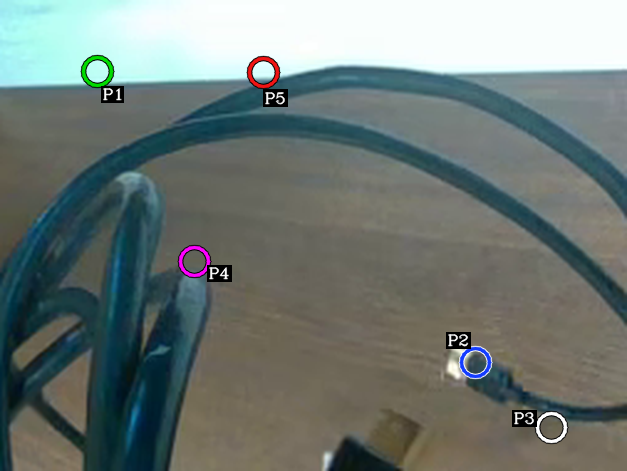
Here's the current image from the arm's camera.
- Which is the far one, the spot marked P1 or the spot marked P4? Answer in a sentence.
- Of the spot marked P1 and the spot marked P4, the more remote from the camera is the spot marked P1.
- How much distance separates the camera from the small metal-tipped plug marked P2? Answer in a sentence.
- The distance between the lens and the small metal-tipped plug marked P2 is 54.7 centimetres.
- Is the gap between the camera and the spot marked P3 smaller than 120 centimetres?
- yes
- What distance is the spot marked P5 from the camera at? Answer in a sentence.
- In camera coordinates, the spot marked P5 has a depth of 78.9 centimetres.
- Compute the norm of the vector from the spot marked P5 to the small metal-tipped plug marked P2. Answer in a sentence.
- distance from the spot marked P5 to the small metal-tipped plug marked P2 is roughly 37.0 centimetres
